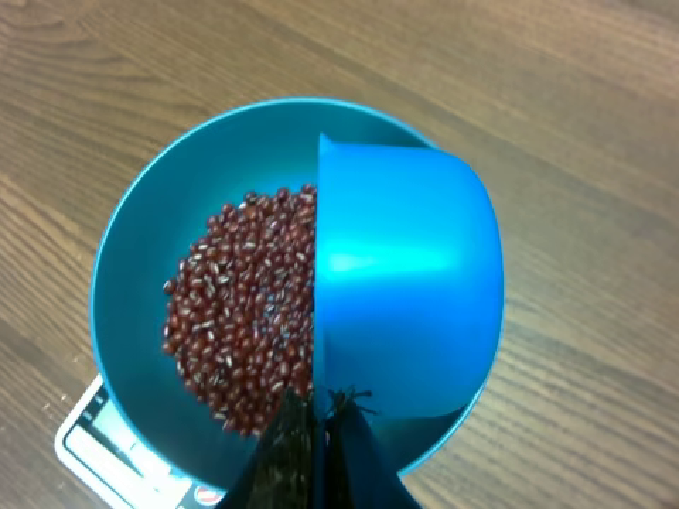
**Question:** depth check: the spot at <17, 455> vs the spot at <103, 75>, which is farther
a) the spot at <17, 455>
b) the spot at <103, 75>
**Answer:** b

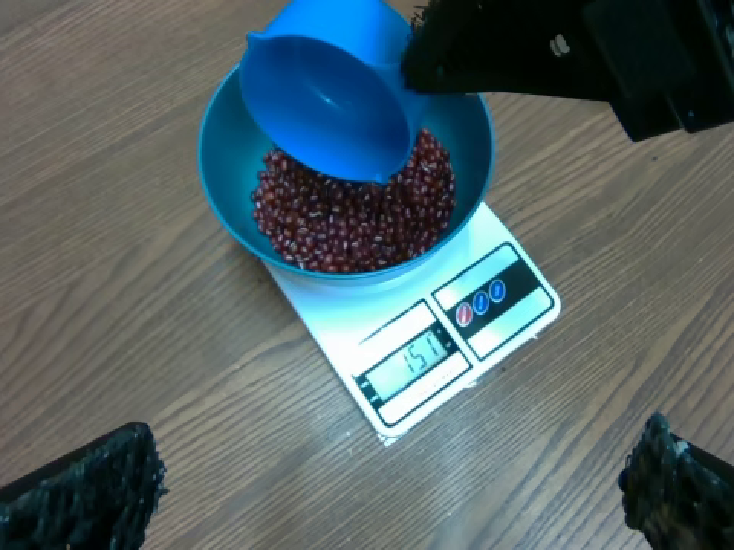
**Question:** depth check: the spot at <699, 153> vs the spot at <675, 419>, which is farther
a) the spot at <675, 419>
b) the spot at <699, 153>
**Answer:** b

